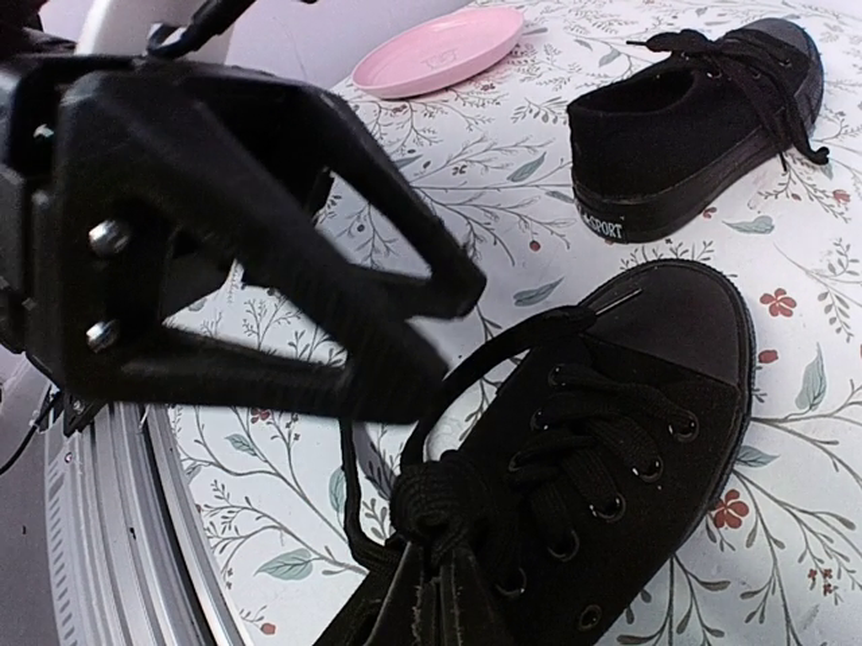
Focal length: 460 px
Question: Which side edge of the image is the floral cloth near (x=768, y=572) not close to, right or left?
Answer: left

Question: With col = 1 - int(2 * x / width), which index would the black canvas shoe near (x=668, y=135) get, column 1 or column 0?
Answer: column 0

